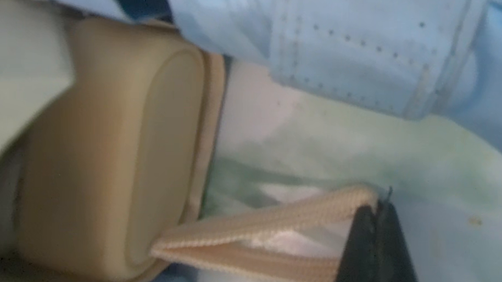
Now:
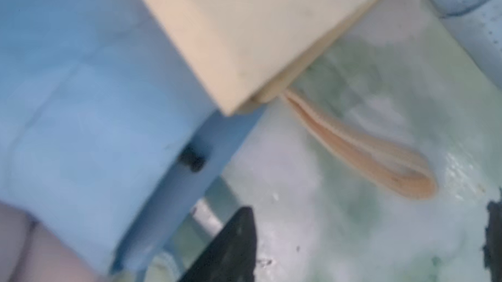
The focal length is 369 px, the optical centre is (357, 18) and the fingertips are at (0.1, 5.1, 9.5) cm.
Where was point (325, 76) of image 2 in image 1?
[235, 202]
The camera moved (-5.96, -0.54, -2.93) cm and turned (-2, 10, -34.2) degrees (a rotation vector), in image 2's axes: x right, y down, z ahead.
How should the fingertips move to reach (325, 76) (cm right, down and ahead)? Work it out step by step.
In image 1: (235, 202)
Lens distortion: small
With the camera's turn undone = (235, 202) rotated by (2, -10, 34.2) degrees = (75, 76)
Parallax in x = 75 − 325 = -250 px
Pixels from centre = 75 − 357 = -282 px
Depth = (focal length × move right − pixels from centre × move ahead) / parallax = (369 × (-5.96) − (-282) × (-2.93)) / (-250) = (-2199.24 − 826.26) / (-250) = -3025.5 / (-250) = 12.1 cm
Right of the camera = (x − centre x) × depth / focal length = (325 − 357) × 12.1 / 369 = -1.0 cm
Down from the camera = (y − centre y) × depth / focal length = (76 − 18) × 12.1 / 369 = 1.9 cm
Offset = (right, down, depth) − fingertips = (-1.0, 1.9, 12.1) − (0.1, 5.1, 9.5) = (-1.1, -3.2, 2.6) cm
If I closed now, would that point be between the fingertips? no
